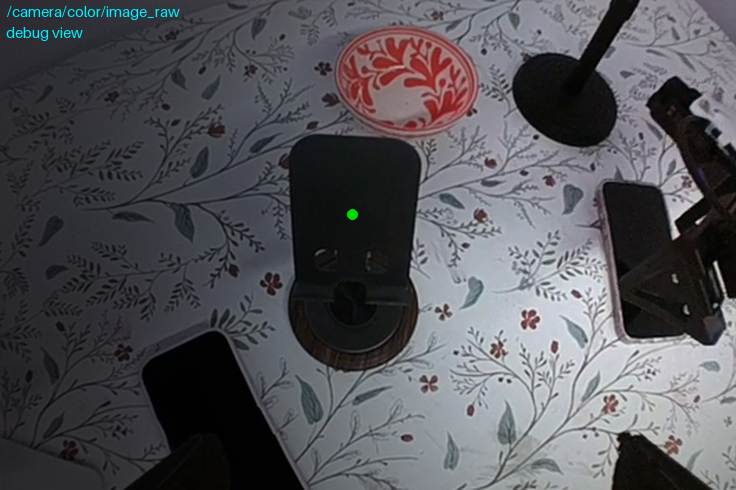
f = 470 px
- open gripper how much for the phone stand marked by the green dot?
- 68 mm.
